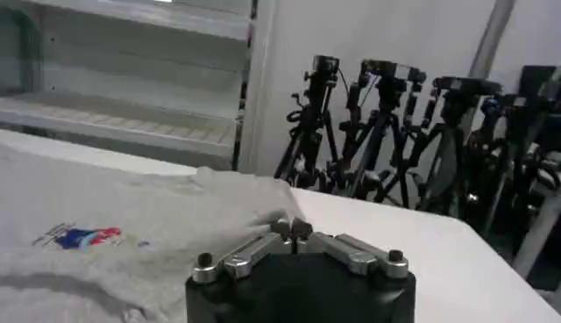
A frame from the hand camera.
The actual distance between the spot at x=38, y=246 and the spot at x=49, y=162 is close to 24.8 cm.
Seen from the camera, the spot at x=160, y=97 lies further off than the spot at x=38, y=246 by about 96.2 cm.
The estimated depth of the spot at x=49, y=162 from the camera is 48.6 cm.
